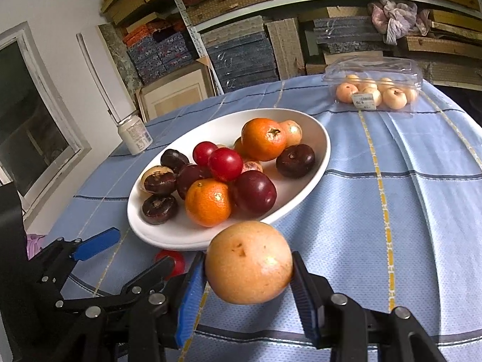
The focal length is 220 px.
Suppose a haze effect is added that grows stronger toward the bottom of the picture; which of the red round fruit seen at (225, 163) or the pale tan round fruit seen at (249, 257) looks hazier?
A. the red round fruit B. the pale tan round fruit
B
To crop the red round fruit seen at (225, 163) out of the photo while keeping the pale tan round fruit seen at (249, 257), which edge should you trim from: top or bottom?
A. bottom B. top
B
